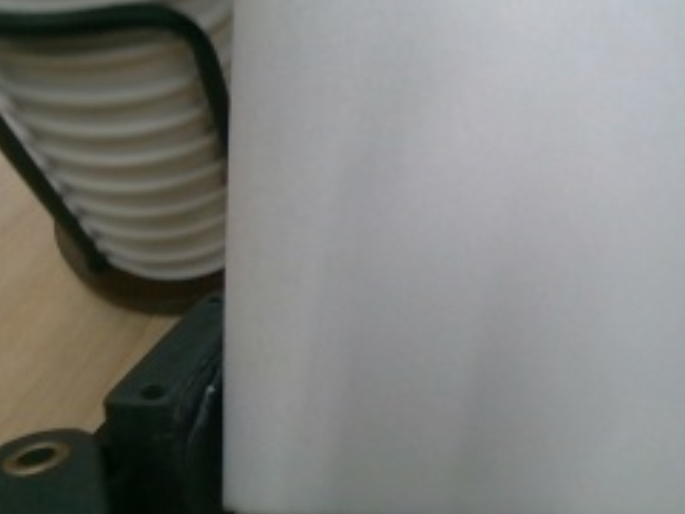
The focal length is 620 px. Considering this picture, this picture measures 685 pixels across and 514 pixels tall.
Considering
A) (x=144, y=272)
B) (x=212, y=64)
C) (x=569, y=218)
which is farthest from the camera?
(x=144, y=272)

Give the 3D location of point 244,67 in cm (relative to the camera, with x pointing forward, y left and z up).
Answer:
(7.1, 1.1, 2.1)

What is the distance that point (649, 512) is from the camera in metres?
0.050

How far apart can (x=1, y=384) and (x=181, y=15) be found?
15.5 cm

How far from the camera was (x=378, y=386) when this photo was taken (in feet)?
0.189

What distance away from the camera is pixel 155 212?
0.221 meters

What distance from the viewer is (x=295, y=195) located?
0.210ft

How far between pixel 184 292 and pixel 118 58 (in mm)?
100

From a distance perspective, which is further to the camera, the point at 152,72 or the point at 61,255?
the point at 61,255

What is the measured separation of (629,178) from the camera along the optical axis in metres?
0.055

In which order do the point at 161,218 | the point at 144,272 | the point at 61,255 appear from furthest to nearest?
the point at 61,255 → the point at 144,272 → the point at 161,218

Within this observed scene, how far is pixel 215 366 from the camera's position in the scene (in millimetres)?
76

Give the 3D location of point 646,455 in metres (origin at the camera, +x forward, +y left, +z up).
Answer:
(0.051, -0.027, -0.018)

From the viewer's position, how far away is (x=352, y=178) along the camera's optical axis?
61 millimetres

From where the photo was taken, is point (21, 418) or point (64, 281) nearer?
point (21, 418)

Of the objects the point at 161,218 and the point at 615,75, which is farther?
the point at 161,218

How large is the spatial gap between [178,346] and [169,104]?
0.127 m

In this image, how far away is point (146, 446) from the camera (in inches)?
2.71

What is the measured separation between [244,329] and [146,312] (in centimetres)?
19.9

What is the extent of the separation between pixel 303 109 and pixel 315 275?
17 mm

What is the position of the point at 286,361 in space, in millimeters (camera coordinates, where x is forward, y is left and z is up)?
(63, 5, -10)

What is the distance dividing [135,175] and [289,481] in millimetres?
166

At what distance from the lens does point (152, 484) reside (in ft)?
0.228
